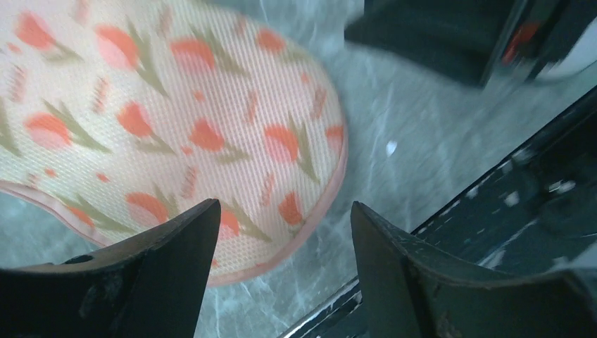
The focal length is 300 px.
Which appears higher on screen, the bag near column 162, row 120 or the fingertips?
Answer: The bag near column 162, row 120.
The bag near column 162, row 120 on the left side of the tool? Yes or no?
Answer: Yes
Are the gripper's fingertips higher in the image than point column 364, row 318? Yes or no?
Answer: Yes.
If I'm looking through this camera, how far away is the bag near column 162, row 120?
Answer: Roughly 19cm.
